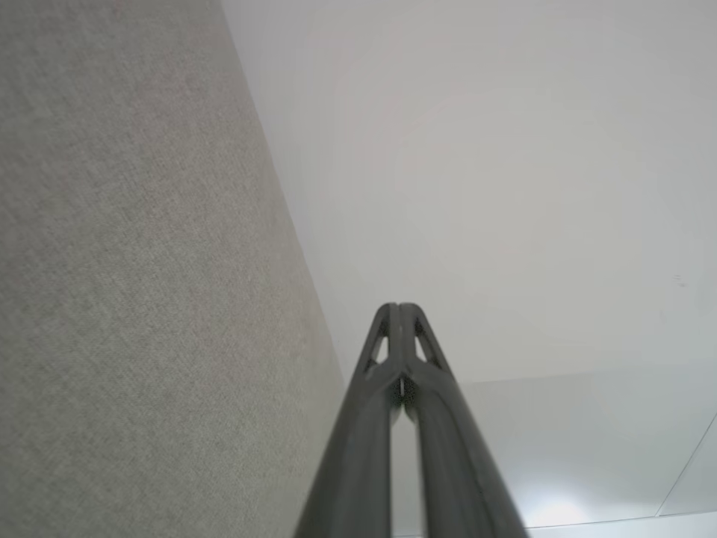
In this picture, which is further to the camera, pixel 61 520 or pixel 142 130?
pixel 142 130

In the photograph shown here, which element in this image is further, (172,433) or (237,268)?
(237,268)

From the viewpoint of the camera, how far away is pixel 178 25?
0.261 metres

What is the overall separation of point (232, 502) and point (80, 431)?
0.131 meters

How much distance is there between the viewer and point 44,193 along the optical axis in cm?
16.0

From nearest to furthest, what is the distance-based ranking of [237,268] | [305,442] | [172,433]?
[172,433] → [237,268] → [305,442]

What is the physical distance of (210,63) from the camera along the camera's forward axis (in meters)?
0.297

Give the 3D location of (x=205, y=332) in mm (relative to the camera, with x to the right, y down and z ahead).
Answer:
(-96, 40, 246)

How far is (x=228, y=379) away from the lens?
0.870 feet

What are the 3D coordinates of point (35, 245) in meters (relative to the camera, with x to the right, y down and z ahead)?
(-0.127, -0.009, 0.155)

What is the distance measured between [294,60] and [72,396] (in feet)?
1.504

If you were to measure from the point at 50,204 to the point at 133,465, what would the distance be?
0.415 feet

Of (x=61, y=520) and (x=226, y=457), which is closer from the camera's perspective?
(x=61, y=520)

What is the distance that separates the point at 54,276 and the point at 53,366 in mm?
36

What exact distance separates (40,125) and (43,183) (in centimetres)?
2.4

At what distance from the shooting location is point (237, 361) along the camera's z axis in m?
0.278

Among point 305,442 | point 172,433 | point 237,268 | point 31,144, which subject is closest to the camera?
point 31,144

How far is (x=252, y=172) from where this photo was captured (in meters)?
0.341

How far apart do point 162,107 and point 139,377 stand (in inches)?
6.18

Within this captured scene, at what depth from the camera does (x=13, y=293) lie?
0.147m

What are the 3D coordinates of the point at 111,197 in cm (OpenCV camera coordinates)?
(-12.0, -3.5, 19.1)

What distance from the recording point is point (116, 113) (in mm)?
198

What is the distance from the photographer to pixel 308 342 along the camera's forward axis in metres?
0.431
